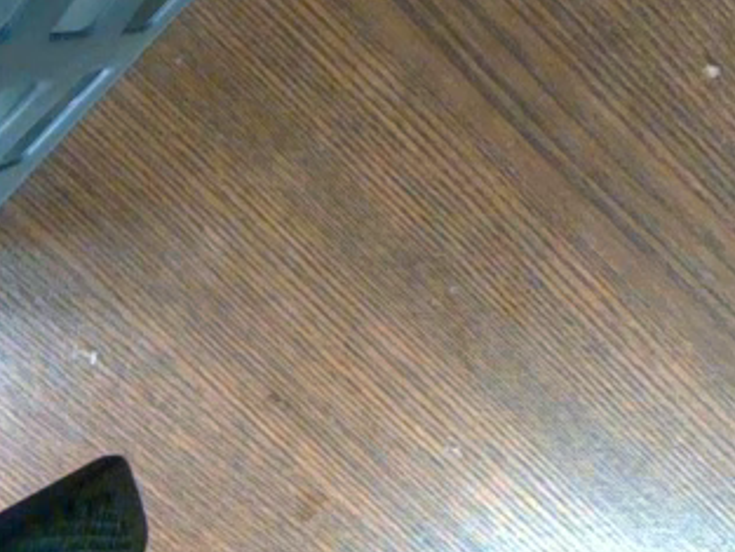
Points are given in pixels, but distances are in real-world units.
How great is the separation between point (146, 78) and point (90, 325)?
0.07 metres

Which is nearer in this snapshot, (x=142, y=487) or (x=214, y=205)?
(x=214, y=205)

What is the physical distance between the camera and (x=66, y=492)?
9.1 cm

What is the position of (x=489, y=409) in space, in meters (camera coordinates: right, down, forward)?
(0.033, 0.035, 0.203)

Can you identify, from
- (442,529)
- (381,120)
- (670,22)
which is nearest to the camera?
(670,22)

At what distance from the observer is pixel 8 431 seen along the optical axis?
0.763ft

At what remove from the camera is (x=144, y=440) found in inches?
8.86

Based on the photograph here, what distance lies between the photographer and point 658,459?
0.644ft

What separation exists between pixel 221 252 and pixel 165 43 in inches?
2.10

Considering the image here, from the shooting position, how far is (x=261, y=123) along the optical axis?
0.643 feet

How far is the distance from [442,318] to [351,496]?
0.06m

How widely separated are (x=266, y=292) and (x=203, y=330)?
0.80 inches

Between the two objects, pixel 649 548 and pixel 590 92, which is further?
pixel 649 548

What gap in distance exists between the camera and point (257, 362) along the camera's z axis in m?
0.21

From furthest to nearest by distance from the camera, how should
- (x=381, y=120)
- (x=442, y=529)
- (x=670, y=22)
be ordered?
(x=442, y=529) > (x=381, y=120) > (x=670, y=22)

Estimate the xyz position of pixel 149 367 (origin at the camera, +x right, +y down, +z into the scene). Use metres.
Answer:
(-0.056, 0.024, 0.219)

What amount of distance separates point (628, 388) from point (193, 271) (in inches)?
4.60

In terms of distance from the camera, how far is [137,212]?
0.685 ft

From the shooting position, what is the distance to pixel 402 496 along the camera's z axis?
0.21m

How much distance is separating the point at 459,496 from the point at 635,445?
0.163ft

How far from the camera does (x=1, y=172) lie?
0.618 ft

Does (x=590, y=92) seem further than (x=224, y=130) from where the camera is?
No

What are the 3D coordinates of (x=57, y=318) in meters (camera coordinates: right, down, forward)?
(-0.079, 0.010, 0.221)
